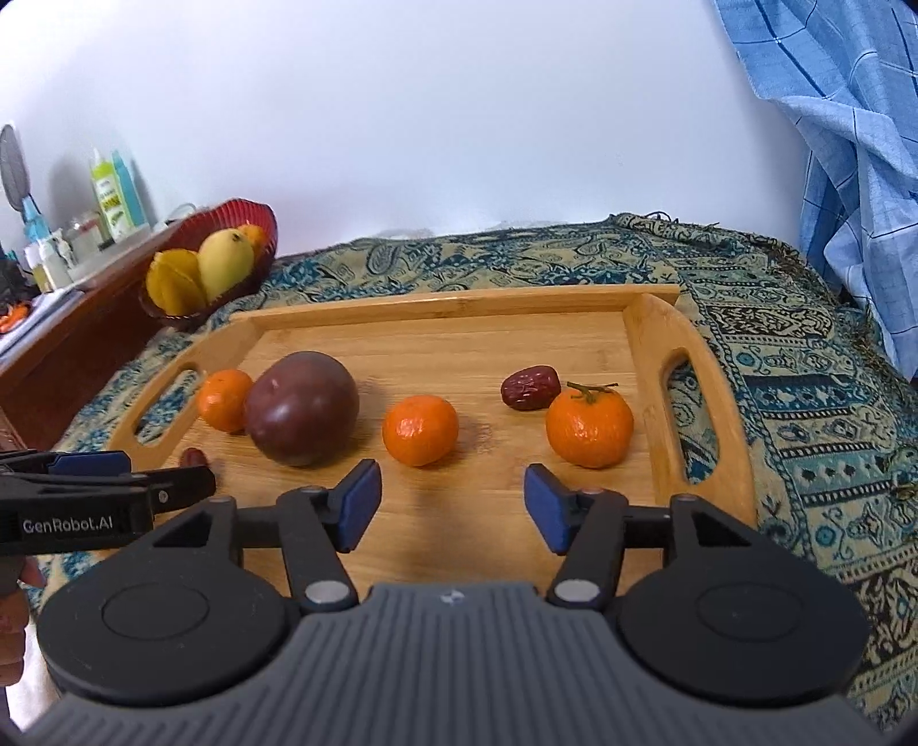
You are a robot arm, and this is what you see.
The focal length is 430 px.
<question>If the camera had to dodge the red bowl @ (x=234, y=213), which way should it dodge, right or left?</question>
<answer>Right</answer>
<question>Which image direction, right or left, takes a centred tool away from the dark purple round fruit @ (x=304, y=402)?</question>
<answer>Right</answer>
